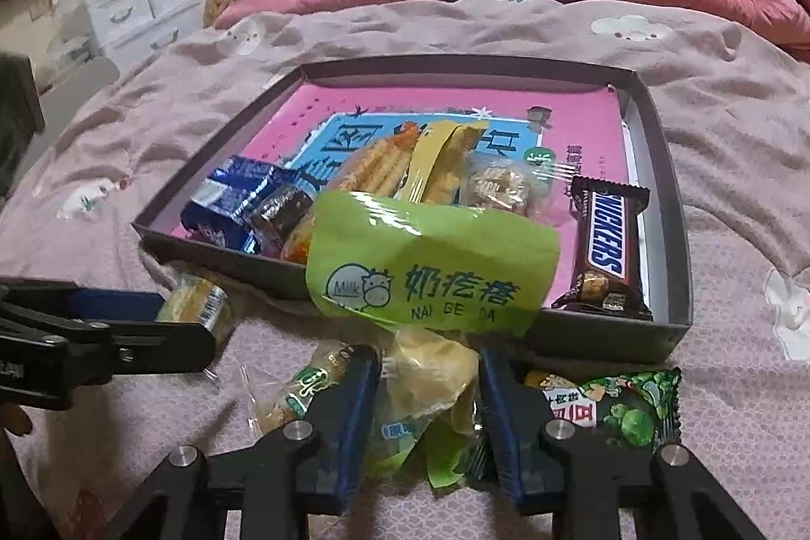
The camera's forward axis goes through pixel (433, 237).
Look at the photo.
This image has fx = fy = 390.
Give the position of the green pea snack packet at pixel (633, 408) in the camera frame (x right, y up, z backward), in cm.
(6.4, -4.8, -10.4)

